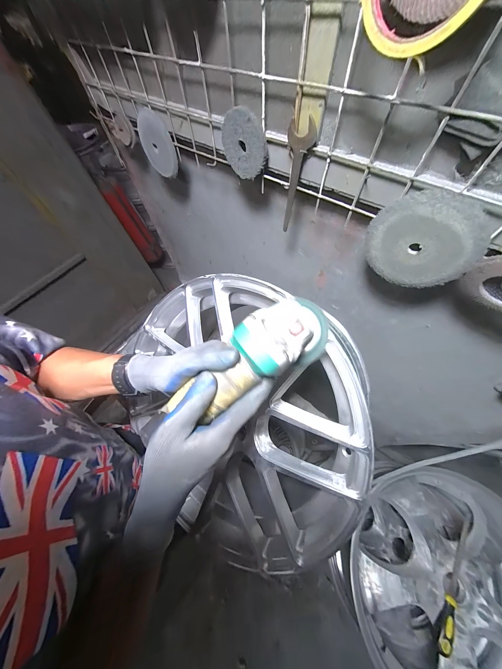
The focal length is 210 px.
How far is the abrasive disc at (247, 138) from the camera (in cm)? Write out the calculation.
Opposite edges: (235, 106), (253, 179)
True size ≈ 11.7 cm
Apparent size = √((253 − 235)² + (179 − 106)²) = 75 px
Depth = focal length × true size ÷ apparent size = 210 × 11.7 ÷ 75 = 32.8 cm
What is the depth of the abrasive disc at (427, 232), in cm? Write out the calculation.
Opposite edges: (365, 239), (490, 239)
True size ≈ 16.7 cm
Apparent size = 490 − 365 = 125 px
Depth = focal length × true size ÷ apparent size = 210 × 16.7 ÷ 125 = 28.1 cm
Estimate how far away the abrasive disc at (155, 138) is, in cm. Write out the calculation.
Opposite edges: (142, 107), (172, 178)
True size ≈ 15.9 cm
Apparent size = √((172 − 142)² + (178 − 107)²) = 77 px
Depth = focal length × true size ÷ apparent size = 210 × 15.9 ÷ 77 = 43.4 cm
